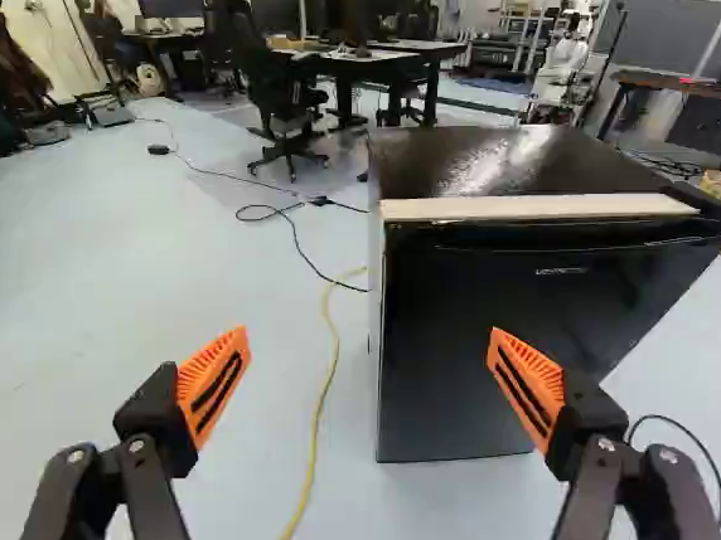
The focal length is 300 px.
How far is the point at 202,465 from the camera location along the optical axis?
0.86 m

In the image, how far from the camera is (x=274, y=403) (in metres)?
1.00

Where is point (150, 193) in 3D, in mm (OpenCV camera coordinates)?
(-1487, -543, 2175)

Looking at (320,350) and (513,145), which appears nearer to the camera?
(513,145)

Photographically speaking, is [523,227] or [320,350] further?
[320,350]

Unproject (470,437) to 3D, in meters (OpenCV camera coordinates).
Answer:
(0.287, 0.435, 0.761)

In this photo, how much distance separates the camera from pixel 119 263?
1.58m

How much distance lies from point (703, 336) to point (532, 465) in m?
1.03

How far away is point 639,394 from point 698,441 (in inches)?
7.51

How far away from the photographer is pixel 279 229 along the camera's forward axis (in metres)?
1.79

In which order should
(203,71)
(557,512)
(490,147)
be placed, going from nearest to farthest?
(490,147)
(557,512)
(203,71)

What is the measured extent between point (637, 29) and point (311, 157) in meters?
2.83

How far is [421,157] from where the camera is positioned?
1.700 ft

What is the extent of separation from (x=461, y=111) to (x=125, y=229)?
13.243 ft

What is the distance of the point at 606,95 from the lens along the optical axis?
2550 mm

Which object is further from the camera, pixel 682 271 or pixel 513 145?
pixel 513 145

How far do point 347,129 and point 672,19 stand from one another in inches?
111.51

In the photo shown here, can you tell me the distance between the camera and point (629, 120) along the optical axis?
2.63 meters

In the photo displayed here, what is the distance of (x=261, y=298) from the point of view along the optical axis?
1.37 m

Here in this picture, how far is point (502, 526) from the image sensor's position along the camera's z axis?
74.6 cm

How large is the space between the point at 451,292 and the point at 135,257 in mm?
1788

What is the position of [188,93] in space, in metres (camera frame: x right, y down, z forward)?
(-2.669, -2.741, 4.744)

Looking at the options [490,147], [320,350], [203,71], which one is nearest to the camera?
[490,147]
